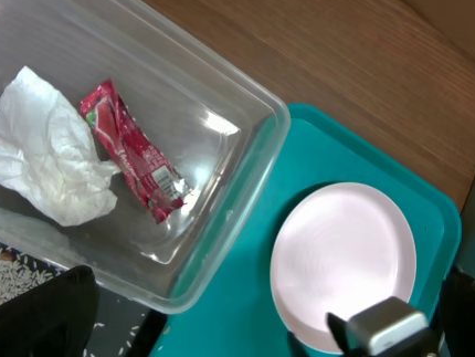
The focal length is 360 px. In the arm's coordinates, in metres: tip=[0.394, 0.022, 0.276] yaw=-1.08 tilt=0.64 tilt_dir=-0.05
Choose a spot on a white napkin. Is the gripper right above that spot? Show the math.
White napkin: at (32, 151)
Spot straight below the gripper: (168, 214)
Gap right in the picture ≈ -0.111 m
Gap up in the picture ≈ 0.054 m
Picture right, in the arm's axes = (cos(yaw), sin(yaw)) = (cos(-1.08), sin(-1.08)) = (0.471, -0.882)
Picture up, in the arm's axes = (-sin(yaw), cos(yaw)) = (0.882, 0.471)
Move = gap right × picture right + gap up × picture up = -0.111 × (0.471, -0.882) + 0.054 × (0.882, 0.471) = (-0.005, 0.123) m
New position = tip + move = (0.394, 0.022) + (-0.005, 0.123) = (0.389, 0.145) m
Distance to move = √((-0.005)² + 0.123²) = 0.123 m
Lined up (within 0.02 m)? 0.123 ≥ 0.02, so no
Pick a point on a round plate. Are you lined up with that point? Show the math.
Round plate: at (344, 253)
Spot straight below the gripper: (168, 214)
Gap right in the picture ≈ 0.198 m
Gap up in the picture ≈ -0.048 m
Picture right, in the arm's axes = (cos(yaw), sin(yaw)) = (cos(-1.08), sin(-1.08)) = (0.471, -0.882)
Picture up, in the arm's axes = (-sin(yaw), cos(yaw)) = (0.882, 0.471)
Move = gap right × picture right + gap up × picture up = 0.198 × (0.471, -0.882) + (-0.048) × (0.882, 0.471) = (0.051, -0.197) m
New position = tip + move = (0.394, 0.022) + (0.051, -0.197) = (0.445, -0.175) m
Distance to move = √(0.051² + (-0.197)²) = 0.203 m
Lined up (within 0.02 m)? 0.203 ≥ 0.02, so no
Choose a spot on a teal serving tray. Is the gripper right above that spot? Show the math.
Teal serving tray: at (231, 325)
Spot straight below the gripper: (168, 214)
Gap right in the picture ≈ 0.066 m
Gap up in the picture ≈ -0.116 m
Picture right, in the arm's axes = (cos(yaw), sin(yaw)) = (cos(-1.08), sin(-1.08)) = (0.471, -0.882)
Picture up, in the arm's axes = (-sin(yaw), cos(yaw)) = (0.882, 0.471)
Move = gap right × picture right + gap up × picture up = 0.066 × (0.471, -0.882) + (-0.116) × (0.882, 0.471) = (-0.071, -0.113) m
New position = tip + move = (0.394, 0.022) + (-0.071, -0.113) = (0.323, -0.091) m
Distance to move = √((-0.071)² + (-0.113)²) = 0.133 m
Lined up (within 0.02 m)? 0.133 ≥ 0.02, so no
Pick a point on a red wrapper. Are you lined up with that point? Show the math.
Red wrapper: at (155, 181)
Spot straight below the gripper: (168, 214)
Gap right in the picture ≈ -0.015 m
Gap up in the picture ≈ 0.031 m
Picture right, in the arm's axes = (cos(yaw), sin(yaw)) = (cos(-1.08), sin(-1.08)) = (0.471, -0.882)
Picture up, in the arm's axes = (-sin(yaw), cos(yaw)) = (0.882, 0.471)
Move = gap right × picture right + gap up × picture up = -0.015 × (0.471, -0.882) + 0.031 × (0.882, 0.471) = (0.020, 0.028) m
New position = tip + move = (0.394, 0.022) + (0.020, 0.028) = (0.414, 0.050) m
Distance to move = √(0.020² + 0.028²) = 0.034 m
Lined up (within 0.02 m)? 0.034 ≥ 0.02, so no
